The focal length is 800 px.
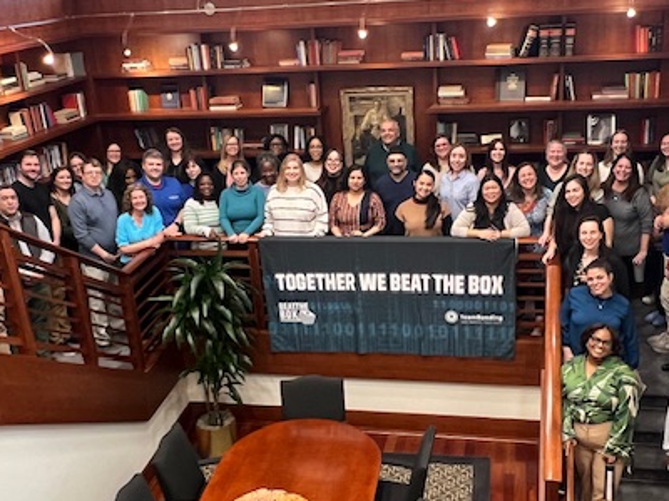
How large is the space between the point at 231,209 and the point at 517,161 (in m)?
3.34

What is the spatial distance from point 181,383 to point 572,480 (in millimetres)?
3568

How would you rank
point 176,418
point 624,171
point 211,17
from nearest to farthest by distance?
point 624,171 → point 176,418 → point 211,17

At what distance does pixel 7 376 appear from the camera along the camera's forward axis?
4.38m

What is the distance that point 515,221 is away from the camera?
5.88 meters

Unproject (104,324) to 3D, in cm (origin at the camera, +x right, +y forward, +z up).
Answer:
(-169, 589, -55)

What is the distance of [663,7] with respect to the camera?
7317mm

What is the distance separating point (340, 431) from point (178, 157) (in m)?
3.54

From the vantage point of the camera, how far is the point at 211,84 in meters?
8.88

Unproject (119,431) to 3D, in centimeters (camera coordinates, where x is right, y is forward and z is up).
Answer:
(-157, 581, -133)

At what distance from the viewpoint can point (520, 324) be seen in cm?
604

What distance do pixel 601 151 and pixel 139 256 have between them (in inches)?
179

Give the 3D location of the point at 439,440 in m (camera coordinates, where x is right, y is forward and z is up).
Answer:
(0.86, 6.45, -1.56)

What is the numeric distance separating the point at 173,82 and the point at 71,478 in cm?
501

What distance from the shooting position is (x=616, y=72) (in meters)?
7.85

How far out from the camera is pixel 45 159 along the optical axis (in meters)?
8.22

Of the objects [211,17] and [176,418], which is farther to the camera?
[211,17]

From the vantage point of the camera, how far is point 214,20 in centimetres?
836

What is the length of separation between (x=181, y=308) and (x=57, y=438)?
1.42 m

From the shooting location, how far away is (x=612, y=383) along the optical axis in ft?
14.7

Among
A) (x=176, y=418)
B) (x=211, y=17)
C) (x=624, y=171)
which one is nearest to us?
(x=624, y=171)

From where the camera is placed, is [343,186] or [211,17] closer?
[343,186]

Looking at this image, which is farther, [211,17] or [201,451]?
[211,17]
